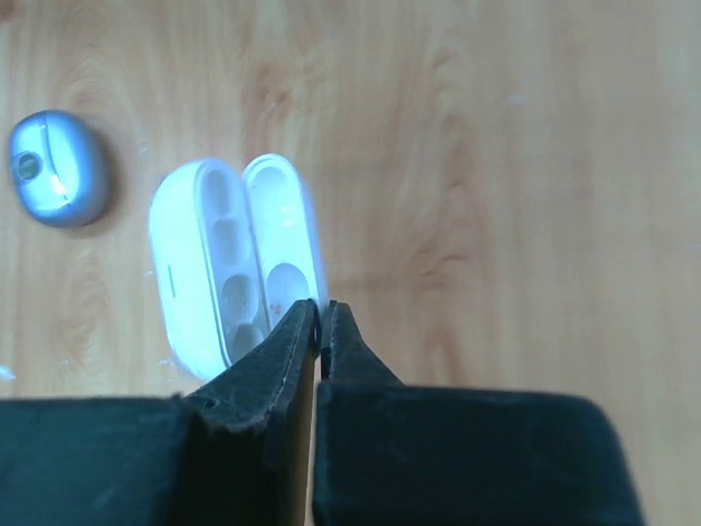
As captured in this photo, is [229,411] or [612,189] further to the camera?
[612,189]

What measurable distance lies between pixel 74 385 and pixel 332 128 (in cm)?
20.1

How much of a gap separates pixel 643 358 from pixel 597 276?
0.157 ft

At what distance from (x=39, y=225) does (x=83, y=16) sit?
0.13 metres

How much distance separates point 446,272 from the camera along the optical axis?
260 millimetres

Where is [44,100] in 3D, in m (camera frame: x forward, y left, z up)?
(0.271, 0.179, 0.095)

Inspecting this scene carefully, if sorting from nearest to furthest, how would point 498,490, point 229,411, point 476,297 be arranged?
point 498,490
point 229,411
point 476,297

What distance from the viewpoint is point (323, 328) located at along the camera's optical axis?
0.12 m

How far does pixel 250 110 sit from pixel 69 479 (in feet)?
0.86

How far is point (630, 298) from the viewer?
257 millimetres

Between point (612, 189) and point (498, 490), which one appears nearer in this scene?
point (498, 490)

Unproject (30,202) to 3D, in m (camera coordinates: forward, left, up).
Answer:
(0.240, 0.165, 0.032)

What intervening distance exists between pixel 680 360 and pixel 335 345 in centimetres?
23.3

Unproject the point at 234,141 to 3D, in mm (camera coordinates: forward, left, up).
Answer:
(268, 66, 68)

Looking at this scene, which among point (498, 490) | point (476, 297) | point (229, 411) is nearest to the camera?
point (498, 490)

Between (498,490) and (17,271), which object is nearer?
(498,490)

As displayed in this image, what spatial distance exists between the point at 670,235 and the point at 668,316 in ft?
0.14

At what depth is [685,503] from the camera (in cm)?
24.8

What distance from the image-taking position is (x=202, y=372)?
13.6 centimetres

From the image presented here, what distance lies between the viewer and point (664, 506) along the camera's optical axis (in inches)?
9.75

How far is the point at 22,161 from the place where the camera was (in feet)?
0.79

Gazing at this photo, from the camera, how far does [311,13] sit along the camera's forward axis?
0.27 metres

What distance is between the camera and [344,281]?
0.853 ft
